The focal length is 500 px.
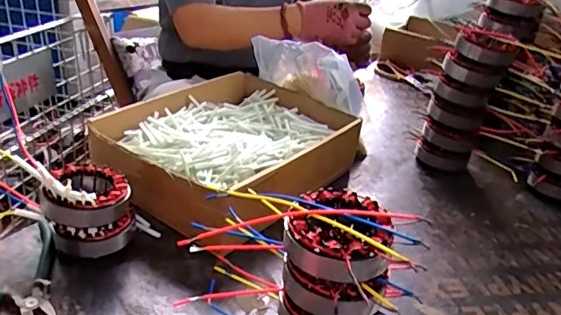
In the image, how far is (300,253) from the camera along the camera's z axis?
38.7cm

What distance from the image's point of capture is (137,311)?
48.8cm

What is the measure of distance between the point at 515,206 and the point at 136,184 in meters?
0.549

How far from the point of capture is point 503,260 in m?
0.626

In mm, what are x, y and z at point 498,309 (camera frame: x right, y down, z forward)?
(240, 168, 548)

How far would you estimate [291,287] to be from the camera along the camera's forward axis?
0.430 m

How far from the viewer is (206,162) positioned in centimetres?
59.8

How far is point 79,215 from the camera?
49.8 centimetres

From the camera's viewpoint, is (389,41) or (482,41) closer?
(482,41)

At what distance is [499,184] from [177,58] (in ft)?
2.299

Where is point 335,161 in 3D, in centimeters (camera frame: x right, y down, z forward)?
(7.9, 0.6, 71.5)

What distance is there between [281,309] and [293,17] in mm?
587

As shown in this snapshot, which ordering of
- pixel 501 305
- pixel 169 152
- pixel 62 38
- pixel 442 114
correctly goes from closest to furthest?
pixel 501 305, pixel 169 152, pixel 442 114, pixel 62 38

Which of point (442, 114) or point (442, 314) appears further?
point (442, 114)

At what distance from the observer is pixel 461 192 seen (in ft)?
2.540

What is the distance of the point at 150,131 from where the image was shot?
2.238 ft

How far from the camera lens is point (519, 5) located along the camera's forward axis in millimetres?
847

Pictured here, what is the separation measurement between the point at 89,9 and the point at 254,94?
2.069ft

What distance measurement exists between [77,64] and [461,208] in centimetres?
107.1

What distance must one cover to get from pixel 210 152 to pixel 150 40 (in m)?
0.753

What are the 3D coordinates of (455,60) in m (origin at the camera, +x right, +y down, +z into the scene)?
(0.259, -0.144, 0.738)

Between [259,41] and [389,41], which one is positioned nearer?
[259,41]

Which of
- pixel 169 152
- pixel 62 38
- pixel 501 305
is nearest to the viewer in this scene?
pixel 501 305
